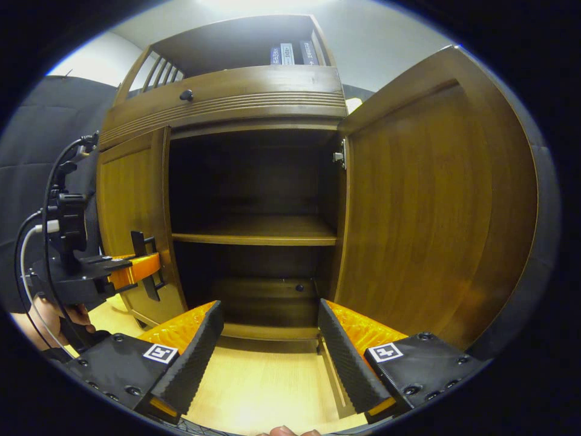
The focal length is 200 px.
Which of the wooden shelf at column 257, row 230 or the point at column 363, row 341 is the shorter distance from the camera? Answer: The point at column 363, row 341.
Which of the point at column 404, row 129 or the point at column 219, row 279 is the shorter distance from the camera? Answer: The point at column 404, row 129.
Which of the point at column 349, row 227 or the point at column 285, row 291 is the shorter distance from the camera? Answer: The point at column 349, row 227.
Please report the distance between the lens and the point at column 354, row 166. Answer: About 0.251 metres from the camera.
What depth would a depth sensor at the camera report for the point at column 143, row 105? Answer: About 0.248 metres from the camera.
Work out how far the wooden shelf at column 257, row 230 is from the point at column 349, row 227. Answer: It's about 0.183 metres.
